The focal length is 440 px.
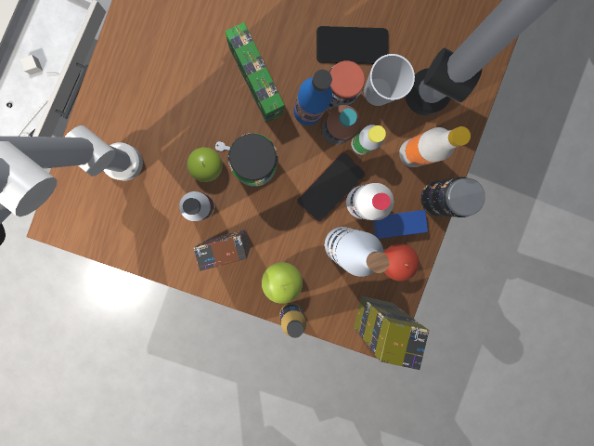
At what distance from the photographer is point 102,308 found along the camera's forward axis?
1.652 m

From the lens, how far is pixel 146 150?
90.1 centimetres

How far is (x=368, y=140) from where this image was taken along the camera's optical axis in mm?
825

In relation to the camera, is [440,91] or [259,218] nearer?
[440,91]

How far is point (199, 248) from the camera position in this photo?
73.3 centimetres

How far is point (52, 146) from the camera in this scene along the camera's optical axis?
0.583 m

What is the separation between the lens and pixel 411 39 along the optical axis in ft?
3.061

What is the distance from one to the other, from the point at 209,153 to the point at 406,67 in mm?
408

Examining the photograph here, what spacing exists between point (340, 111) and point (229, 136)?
0.792 ft

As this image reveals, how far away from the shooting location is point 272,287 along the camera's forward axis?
0.858m

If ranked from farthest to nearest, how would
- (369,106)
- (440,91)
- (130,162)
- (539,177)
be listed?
1. (539,177)
2. (369,106)
3. (130,162)
4. (440,91)

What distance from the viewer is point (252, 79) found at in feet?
2.710

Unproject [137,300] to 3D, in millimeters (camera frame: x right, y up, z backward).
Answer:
(-594, -289, -1660)

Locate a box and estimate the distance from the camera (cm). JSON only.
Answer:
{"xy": [391, 333], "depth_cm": 73.2}

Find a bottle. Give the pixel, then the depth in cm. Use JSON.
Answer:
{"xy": [340, 124], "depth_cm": 80.5}

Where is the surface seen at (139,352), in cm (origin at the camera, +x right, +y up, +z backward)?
(-59.0, -48.5, -166.8)

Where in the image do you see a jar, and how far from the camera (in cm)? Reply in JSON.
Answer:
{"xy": [252, 159], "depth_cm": 76.7}

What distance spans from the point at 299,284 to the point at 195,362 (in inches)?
38.95

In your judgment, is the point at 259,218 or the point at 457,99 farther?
the point at 259,218

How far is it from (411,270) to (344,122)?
0.323 meters
